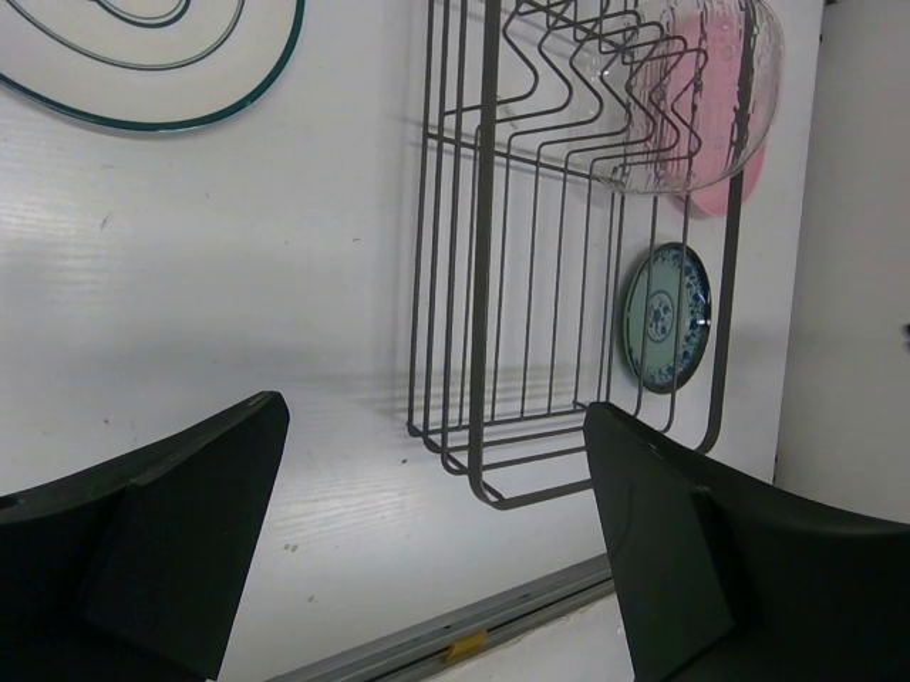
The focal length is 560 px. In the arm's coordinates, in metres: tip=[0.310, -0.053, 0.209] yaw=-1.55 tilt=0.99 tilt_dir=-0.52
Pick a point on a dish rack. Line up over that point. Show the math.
Dish rack: at (485, 256)
Going straight down, the gripper lands at: (221, 351)
Error right in the picture ≈ 0.096 m
Error up in the picture ≈ 0.050 m
Picture right, in the arm's axes = (cos(yaw), sin(yaw)) = (cos(-1.55), sin(-1.55)) = (0.021, -1.000)
Picture up, in the arm's axes = (-sin(yaw), cos(yaw)) = (1.000, 0.021)
Move = error right × picture right + error up × picture up = 0.096 × (0.021, -1.000) + 0.050 × (1.000, 0.021) = (0.052, -0.095) m
Target = tip + move = (0.310, -0.053) + (0.052, -0.095) = (0.362, -0.148) m
Distance to move = √(0.052² + (-0.095)²) = 0.108 m
Lined up before the move (within 0.02 m)? 0.108 ≥ 0.02, so no
